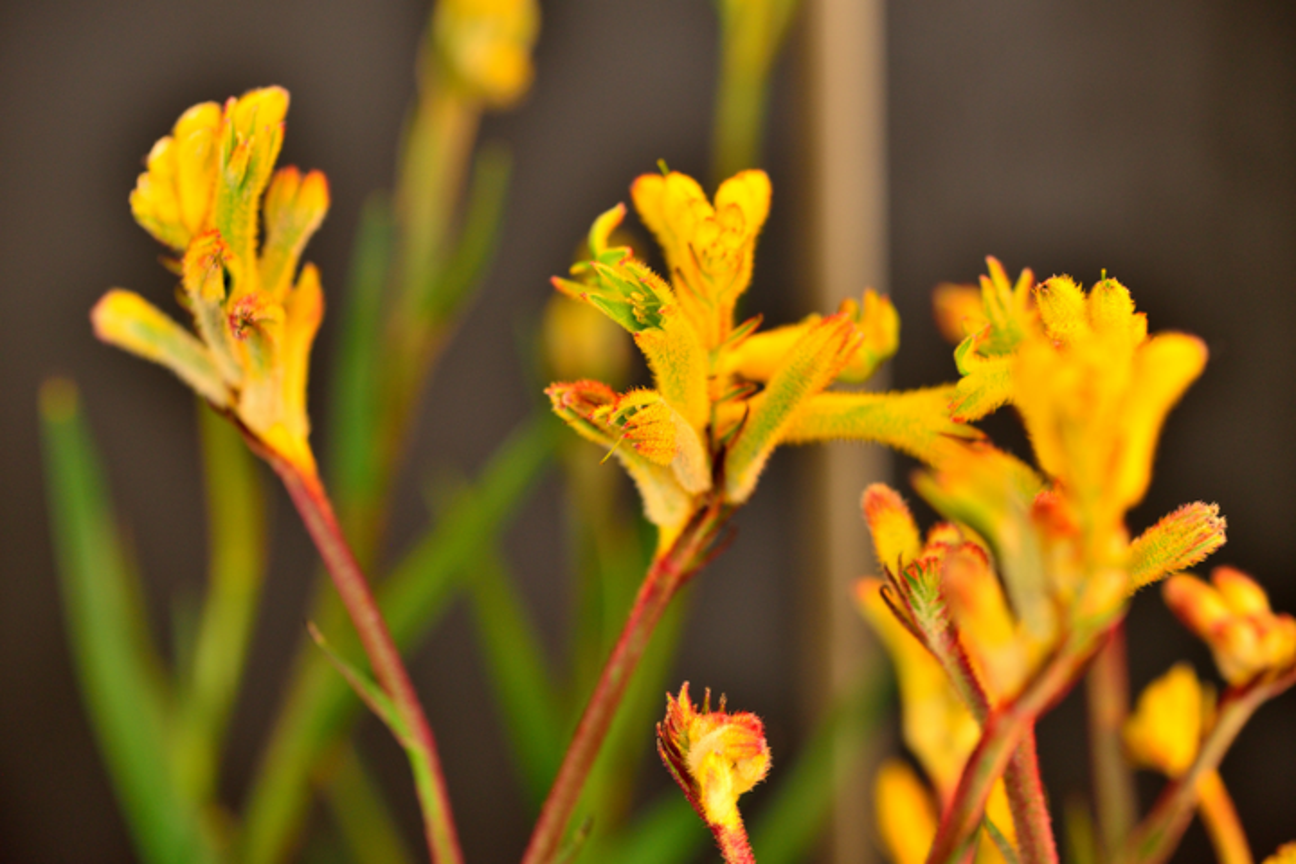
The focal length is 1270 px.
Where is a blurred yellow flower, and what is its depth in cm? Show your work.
Position in the image: (1167, 722)
Endpoints: (1154, 767), (1185, 663)
Size in pixels = sqrt((1185 - 1154)^2 + (767 - 663)^2) = 109 px
Actual size ≈ 2.2 cm
Distance from the camera = focal length * actual size / size in pixels = 1270 * 2.2 / 109 = 25.6 cm
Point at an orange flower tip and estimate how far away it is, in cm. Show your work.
Position in the image: (713, 755)
Endpoints: (681, 688), (740, 821)
Size in pixels = sqrt((740 - 681)^2 + (821 - 688)^2) = 145 px
Actual size ≈ 2.1 cm
Distance from the camera = focal length * actual size / size in pixels = 1270 * 2.1 / 145 = 18.4 cm
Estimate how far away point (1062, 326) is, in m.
0.189
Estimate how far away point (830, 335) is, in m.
0.191
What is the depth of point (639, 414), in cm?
18.6
